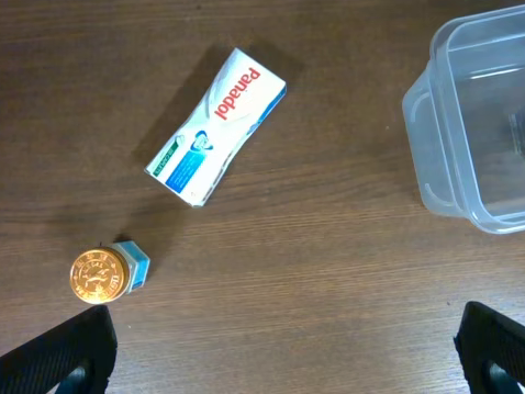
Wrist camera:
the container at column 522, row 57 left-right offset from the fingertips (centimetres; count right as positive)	19.1
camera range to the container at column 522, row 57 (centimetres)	29.0
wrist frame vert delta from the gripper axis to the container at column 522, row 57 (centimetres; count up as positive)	4.8
